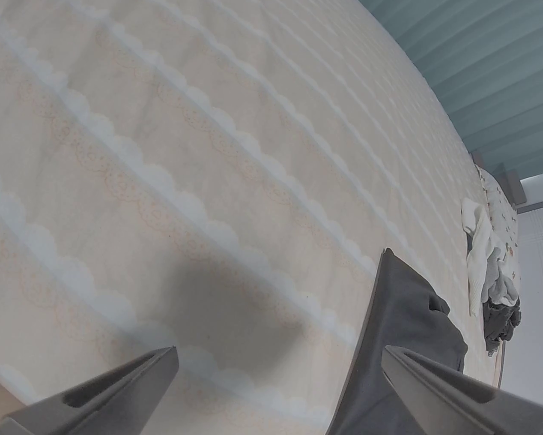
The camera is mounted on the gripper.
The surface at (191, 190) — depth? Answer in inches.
5.7 in
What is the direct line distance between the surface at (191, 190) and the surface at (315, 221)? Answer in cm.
10.8 cm
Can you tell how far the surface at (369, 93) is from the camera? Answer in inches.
14.0 in
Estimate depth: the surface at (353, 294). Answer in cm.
19.7 cm
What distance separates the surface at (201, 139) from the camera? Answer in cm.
16.1 cm
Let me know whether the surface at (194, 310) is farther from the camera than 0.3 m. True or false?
False
